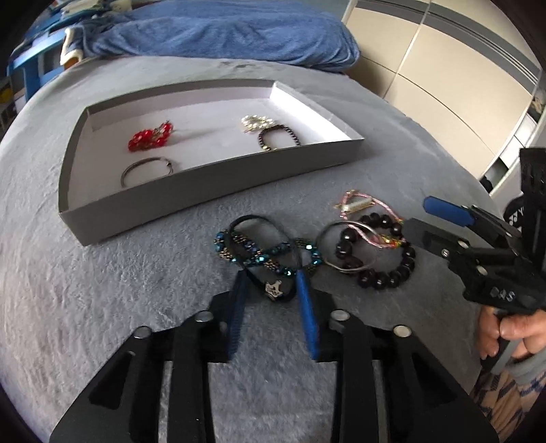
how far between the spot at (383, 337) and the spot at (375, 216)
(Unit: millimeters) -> 139 millimeters
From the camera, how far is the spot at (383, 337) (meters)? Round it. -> 0.07 meters
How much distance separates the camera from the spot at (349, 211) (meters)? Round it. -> 0.18 meters
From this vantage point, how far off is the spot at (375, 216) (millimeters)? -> 182 millimeters
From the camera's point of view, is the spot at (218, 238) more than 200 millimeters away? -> No
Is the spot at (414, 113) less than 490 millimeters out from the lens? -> No
